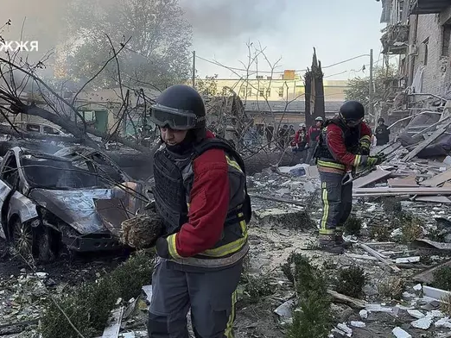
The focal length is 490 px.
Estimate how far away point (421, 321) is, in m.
3.570
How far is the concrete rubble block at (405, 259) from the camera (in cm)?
510.2
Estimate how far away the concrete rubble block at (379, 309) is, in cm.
386.3
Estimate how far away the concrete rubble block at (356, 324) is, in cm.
361.1
